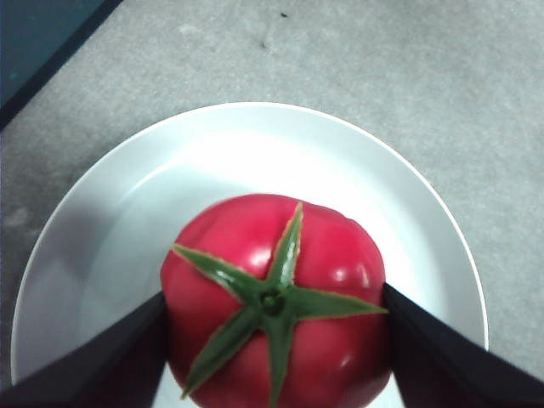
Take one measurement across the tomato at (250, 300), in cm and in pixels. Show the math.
True span ≈ 5.9 cm
Opposite edges: (166, 300), (382, 300)
Apparent span = 382 - 166 = 216 px
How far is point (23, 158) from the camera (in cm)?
18.0
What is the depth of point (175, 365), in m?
0.10
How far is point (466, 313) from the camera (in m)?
0.17
